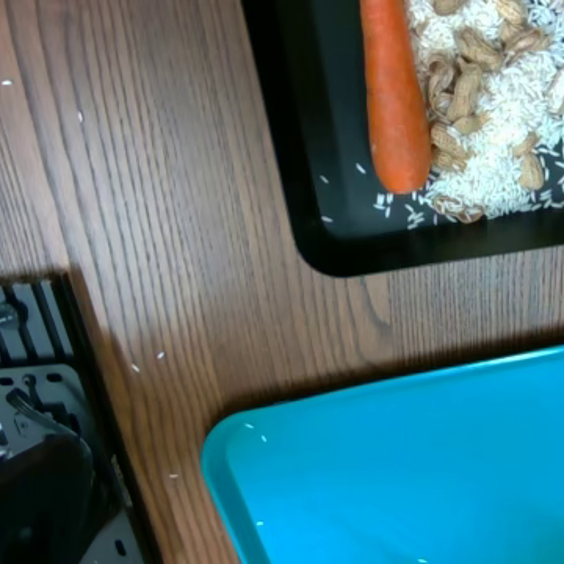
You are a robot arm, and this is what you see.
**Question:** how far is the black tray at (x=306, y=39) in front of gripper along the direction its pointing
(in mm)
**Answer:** Approximately 224 mm.

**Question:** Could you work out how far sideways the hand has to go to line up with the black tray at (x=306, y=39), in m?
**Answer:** 0.013 m left.

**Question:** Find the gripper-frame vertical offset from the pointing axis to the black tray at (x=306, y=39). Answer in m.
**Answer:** 0.070 m up.

